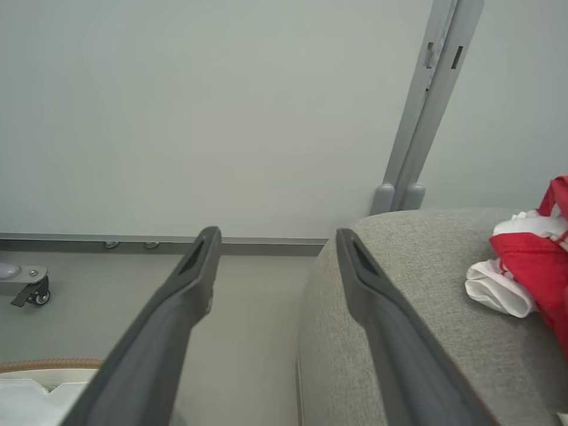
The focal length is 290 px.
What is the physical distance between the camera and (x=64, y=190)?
588 mm

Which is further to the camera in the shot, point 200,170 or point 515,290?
point 200,170

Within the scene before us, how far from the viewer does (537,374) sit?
0.190 meters

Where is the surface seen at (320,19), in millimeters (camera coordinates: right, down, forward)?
(56, -298, 442)

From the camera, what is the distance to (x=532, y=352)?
0.659 ft

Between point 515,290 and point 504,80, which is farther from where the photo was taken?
point 504,80

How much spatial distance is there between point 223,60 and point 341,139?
0.255 metres

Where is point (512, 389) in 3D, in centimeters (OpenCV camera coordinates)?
(14.6, 11.3, 18.6)

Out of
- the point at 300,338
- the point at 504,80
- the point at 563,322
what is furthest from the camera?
the point at 504,80

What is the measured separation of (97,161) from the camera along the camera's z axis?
554mm

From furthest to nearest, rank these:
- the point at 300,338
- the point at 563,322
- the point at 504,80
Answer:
the point at 504,80
the point at 300,338
the point at 563,322

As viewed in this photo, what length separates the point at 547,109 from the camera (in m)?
0.545

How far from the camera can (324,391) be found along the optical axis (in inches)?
10.47

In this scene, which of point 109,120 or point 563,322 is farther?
point 109,120

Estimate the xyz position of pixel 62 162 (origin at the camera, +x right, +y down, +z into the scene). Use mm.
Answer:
(-445, -102, 548)

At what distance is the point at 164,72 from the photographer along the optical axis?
1.537 ft

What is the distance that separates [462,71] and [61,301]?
0.913 m

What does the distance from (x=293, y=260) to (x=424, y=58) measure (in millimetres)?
508

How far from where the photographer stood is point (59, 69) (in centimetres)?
45.1

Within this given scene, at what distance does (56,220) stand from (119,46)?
43.5cm

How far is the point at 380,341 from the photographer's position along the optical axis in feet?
0.231

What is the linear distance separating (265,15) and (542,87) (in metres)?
0.501

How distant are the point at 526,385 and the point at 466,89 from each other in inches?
19.57
